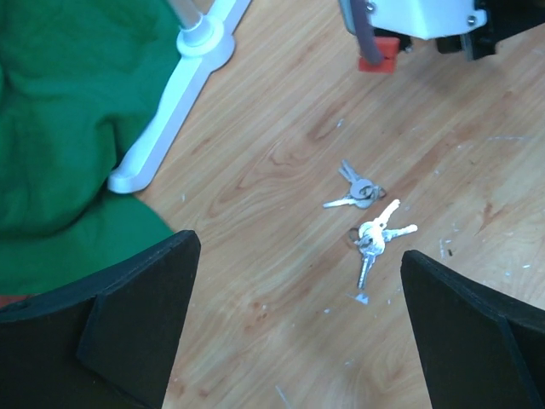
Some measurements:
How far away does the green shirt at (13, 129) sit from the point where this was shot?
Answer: Maybe 11.5 inches.
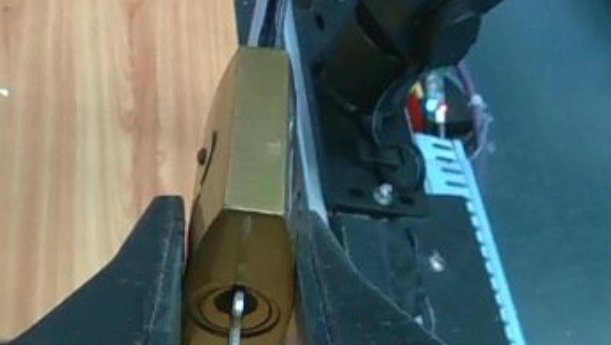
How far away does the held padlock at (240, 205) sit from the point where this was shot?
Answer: Maybe 4.2 inches.
